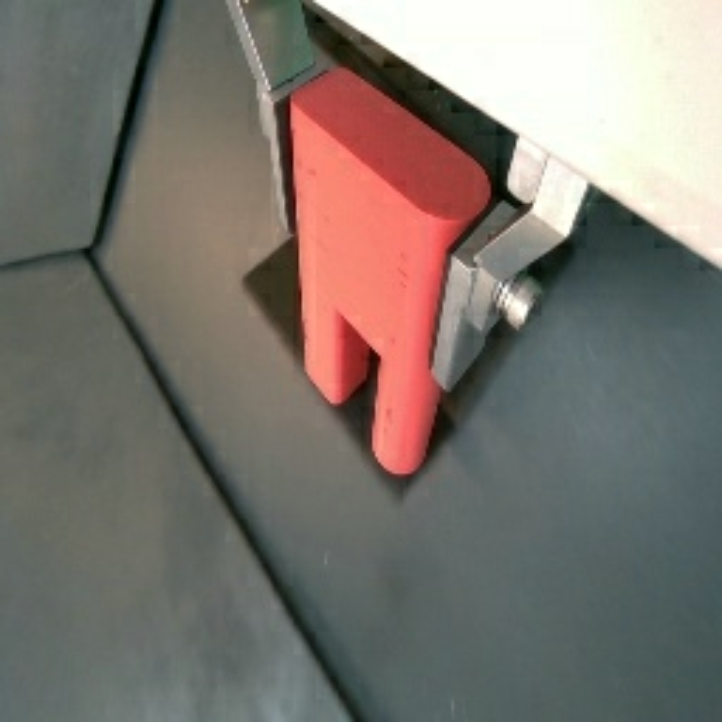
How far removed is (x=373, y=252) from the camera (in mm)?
131

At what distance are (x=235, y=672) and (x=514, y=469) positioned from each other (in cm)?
19.2

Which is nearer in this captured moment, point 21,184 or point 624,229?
point 624,229

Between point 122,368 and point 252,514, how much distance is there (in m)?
0.14

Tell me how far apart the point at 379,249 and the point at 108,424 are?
0.904 feet

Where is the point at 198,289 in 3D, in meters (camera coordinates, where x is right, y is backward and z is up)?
(-0.108, -0.309, 0.038)

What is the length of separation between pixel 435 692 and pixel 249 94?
0.924 feet

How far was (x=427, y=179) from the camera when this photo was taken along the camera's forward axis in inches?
4.54

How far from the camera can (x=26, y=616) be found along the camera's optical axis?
0.28 m

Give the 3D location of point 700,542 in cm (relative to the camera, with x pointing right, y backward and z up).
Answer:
(13.5, -17.0, -5.3)

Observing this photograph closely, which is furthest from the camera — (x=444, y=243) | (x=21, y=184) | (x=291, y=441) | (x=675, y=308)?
(x=21, y=184)

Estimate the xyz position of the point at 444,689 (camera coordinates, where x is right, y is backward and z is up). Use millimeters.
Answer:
(49, -236, -133)

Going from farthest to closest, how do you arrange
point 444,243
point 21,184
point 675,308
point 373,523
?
point 21,184, point 373,523, point 675,308, point 444,243

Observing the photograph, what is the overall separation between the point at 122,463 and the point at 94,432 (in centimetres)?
3.0

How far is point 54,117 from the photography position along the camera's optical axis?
0.32 meters

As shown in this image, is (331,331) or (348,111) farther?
(331,331)

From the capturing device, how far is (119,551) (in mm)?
292

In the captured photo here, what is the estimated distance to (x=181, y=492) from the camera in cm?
30.5

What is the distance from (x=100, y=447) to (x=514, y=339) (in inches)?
11.28

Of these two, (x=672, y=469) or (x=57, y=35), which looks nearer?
(x=672, y=469)

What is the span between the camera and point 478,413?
0.21 metres

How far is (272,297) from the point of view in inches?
9.09

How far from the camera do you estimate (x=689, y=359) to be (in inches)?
6.54
